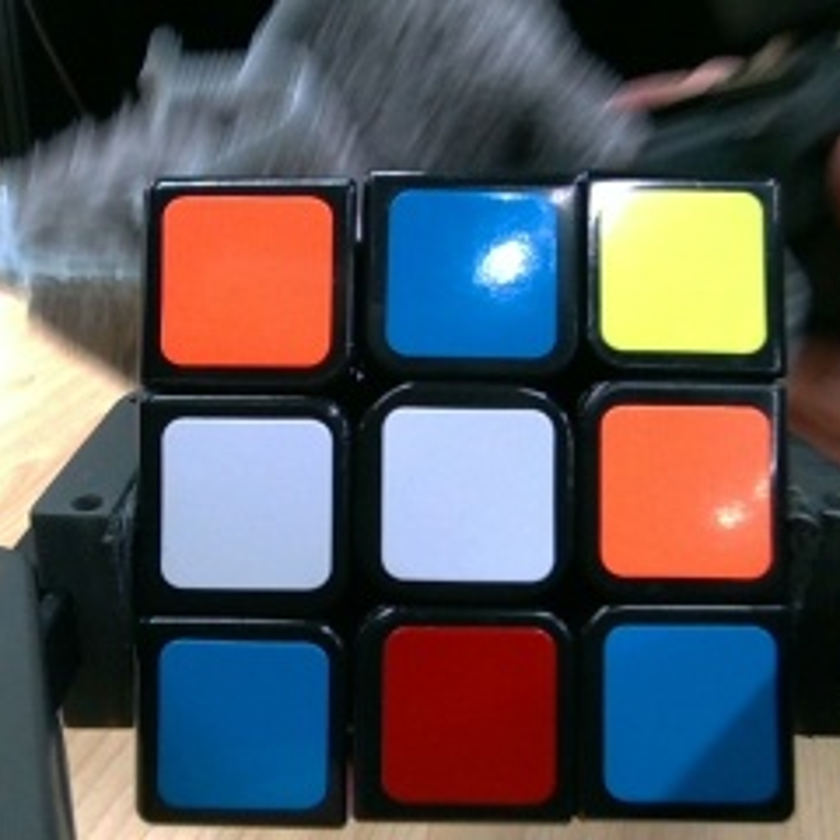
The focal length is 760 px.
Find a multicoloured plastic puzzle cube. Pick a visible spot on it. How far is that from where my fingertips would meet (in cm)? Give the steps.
Where the fingertips would meet: at (410, 470), depth ≈ 11.4 cm
Multicoloured plastic puzzle cube: at (463, 502), depth ≈ 7.4 cm
Forward = object depth - fingertip depth = 7.4 - 11.4 = -4.0 cm
Right of the fingertips ≈ 0.2 cm
Down from the fingertips ≈ 0.1 cm
Distance = √(forward² + right² + down²) = √((-4.0)² + 0.2² + 0.1²) = 4.0 cm
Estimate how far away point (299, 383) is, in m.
0.075
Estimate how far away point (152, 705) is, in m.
0.075
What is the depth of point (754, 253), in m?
0.074
